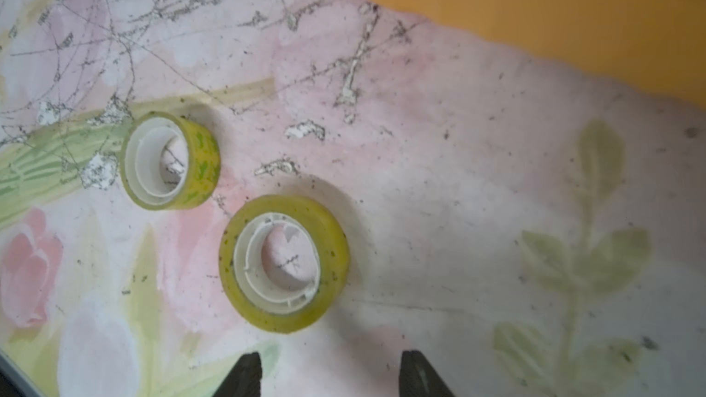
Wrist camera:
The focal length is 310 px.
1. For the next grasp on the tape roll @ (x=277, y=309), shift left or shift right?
Going by the photo, left.
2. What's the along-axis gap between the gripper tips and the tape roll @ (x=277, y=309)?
Around 0.023 m forward.
